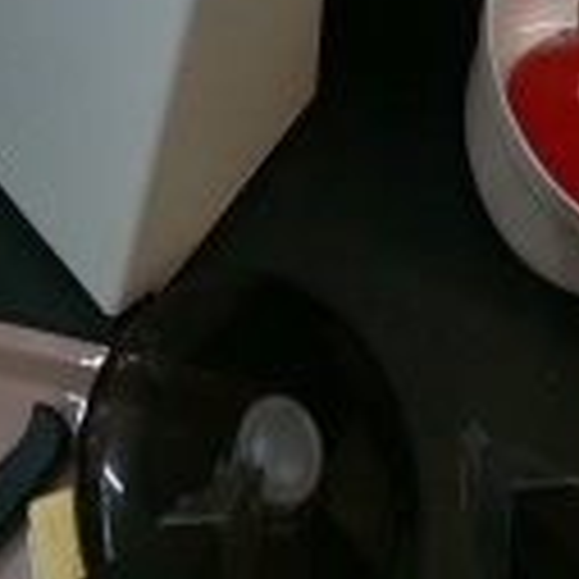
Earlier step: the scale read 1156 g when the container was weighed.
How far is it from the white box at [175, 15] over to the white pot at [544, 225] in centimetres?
14.0
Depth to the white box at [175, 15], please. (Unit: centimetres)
19.6
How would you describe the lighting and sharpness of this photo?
The photo is dim and rather blurry.
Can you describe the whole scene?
A dark surface holds a round, glossy dark lid with a pale knob, and a large pale box-like object stands at the upper left. At the upper right is part of a white container with something red inside. At the lower left, a pinkish tray is partly visible, with a dark curved object and something yellow nearby.
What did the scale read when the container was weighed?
1156 g
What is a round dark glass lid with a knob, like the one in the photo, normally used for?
Covering a pot or pan
